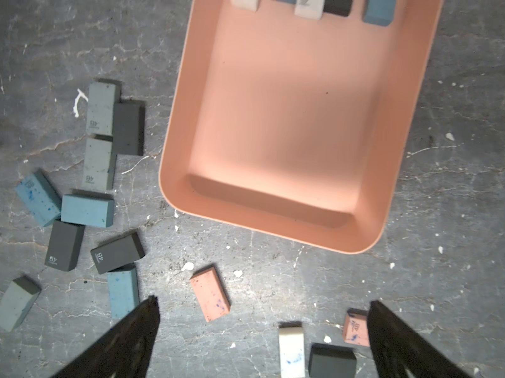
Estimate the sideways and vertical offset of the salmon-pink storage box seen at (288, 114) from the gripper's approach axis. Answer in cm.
Right by 2.0 cm, up by 5.7 cm
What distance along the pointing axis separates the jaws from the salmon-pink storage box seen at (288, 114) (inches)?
6.0 in
